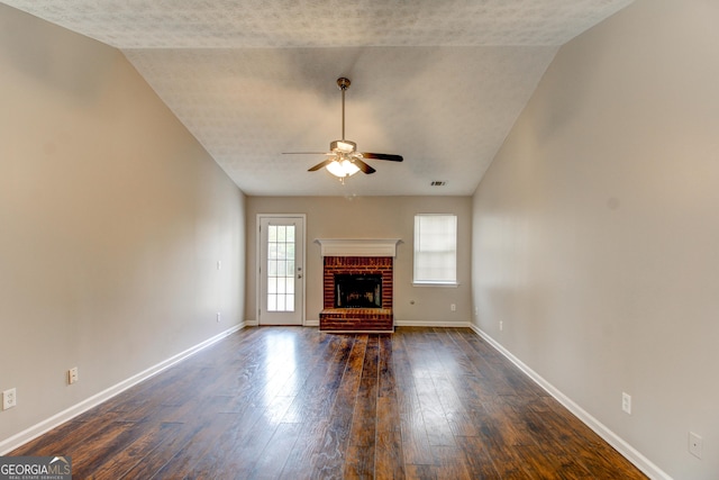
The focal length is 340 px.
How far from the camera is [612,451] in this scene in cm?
237

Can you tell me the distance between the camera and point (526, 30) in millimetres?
2793

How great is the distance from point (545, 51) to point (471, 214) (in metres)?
3.33

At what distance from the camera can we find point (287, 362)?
13.9ft

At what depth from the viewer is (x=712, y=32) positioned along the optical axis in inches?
69.9

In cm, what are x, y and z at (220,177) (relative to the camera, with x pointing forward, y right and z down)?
(541, -221, -100)

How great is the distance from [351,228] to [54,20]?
4.61 meters

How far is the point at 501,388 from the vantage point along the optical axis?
3.44 metres

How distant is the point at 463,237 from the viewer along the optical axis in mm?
6320

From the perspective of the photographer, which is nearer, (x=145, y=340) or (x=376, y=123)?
(x=145, y=340)

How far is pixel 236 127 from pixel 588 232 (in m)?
4.15

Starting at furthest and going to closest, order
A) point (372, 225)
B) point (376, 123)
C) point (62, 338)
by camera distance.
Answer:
point (372, 225) > point (376, 123) > point (62, 338)

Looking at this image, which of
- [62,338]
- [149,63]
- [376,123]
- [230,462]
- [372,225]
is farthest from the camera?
[372,225]

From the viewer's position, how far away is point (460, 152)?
196 inches

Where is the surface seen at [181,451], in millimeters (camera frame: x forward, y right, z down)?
(2338, -1227, 1455)

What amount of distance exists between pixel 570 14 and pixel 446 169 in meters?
2.97

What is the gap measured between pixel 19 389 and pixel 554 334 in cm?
437

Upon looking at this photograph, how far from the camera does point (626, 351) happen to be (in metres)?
2.35

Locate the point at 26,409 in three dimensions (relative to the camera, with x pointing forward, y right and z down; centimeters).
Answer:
(244, -239, 122)

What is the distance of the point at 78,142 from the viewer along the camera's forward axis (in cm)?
287

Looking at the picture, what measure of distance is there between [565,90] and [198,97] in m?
3.87

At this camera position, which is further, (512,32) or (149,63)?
(149,63)

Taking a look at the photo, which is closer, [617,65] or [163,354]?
[617,65]
